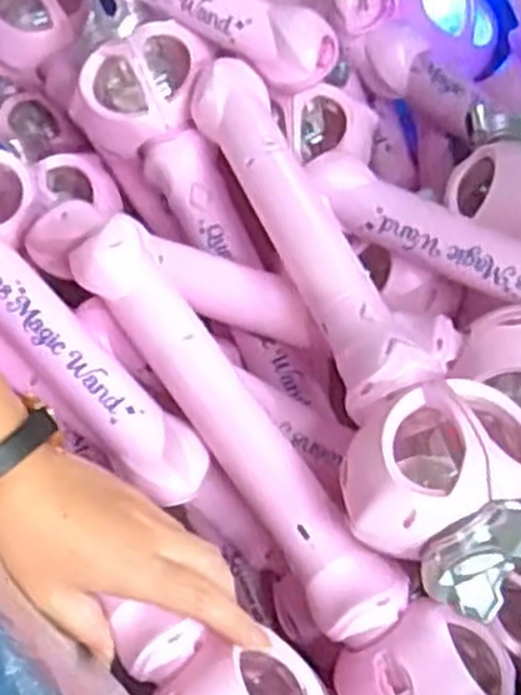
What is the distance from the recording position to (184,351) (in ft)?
1.588

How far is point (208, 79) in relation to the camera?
0.587m

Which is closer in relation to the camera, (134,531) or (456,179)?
(134,531)

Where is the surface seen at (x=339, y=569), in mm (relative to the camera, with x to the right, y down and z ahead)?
(40, 112, 442)

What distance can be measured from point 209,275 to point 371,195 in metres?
0.113

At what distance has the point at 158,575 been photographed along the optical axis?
39.2 cm

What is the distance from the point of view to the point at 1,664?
31.3 cm

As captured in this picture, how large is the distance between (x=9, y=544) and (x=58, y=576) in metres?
0.027

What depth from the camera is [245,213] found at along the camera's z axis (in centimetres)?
59.9

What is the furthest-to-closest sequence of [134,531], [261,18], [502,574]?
[261,18] → [502,574] → [134,531]

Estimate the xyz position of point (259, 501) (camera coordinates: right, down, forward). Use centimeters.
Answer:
(-0.1, 8.2, 46.5)

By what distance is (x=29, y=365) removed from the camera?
49.3 centimetres

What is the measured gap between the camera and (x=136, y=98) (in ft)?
2.049

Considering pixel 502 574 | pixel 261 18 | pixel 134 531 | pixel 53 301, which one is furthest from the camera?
pixel 261 18

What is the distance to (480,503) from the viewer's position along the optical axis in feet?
1.322

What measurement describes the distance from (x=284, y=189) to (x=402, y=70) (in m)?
0.197

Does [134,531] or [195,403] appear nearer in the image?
[134,531]

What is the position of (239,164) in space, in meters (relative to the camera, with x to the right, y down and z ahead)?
(-0.013, -0.109, 0.555)

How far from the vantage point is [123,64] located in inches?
23.91

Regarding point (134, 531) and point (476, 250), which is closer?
point (134, 531)

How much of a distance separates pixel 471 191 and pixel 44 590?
0.393 metres

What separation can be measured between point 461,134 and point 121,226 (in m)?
0.326

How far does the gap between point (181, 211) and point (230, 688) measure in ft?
1.051
